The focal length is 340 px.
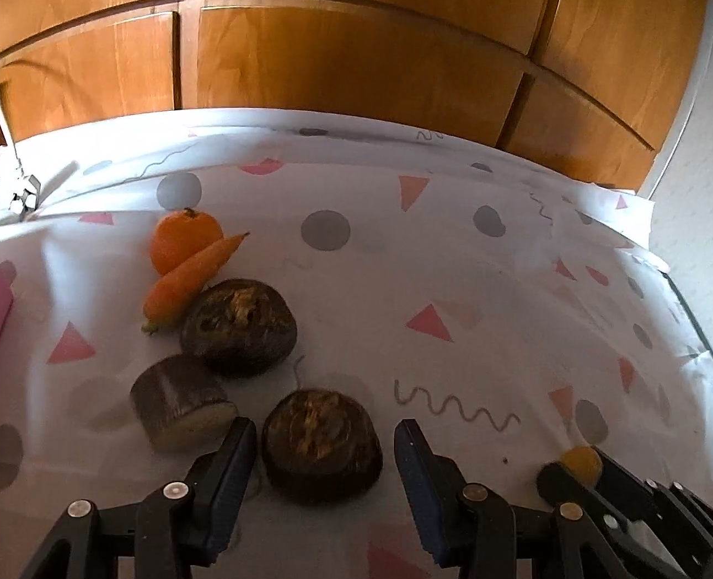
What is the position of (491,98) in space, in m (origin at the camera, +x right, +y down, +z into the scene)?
(0.167, -0.237, 0.343)

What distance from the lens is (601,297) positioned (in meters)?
0.256

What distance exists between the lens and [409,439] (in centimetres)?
9.8

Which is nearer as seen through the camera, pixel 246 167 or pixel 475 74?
pixel 246 167

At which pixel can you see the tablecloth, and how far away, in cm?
(438, 260), 21.5 cm

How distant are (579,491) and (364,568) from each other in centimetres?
9.4

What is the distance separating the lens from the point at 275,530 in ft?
0.291

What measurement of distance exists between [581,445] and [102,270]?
0.910ft

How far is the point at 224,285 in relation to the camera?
0.437 feet

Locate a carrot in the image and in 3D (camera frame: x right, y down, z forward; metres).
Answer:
[192, 277], at (-0.069, -0.007, 0.132)

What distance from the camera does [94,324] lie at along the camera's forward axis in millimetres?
123

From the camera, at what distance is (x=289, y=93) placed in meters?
0.306

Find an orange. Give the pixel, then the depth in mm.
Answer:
[184,236], 142 mm

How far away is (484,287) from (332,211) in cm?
11.0

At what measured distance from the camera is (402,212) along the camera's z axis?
0.235 meters

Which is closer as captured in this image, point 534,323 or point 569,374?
point 569,374

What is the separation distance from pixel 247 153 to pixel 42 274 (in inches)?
7.35

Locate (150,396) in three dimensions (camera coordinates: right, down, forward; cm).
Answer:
(-6.5, 3.2, 8.8)

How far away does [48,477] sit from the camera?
0.070 m

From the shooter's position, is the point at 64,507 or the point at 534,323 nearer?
the point at 64,507

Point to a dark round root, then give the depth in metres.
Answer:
(322, 454), 0.096 metres
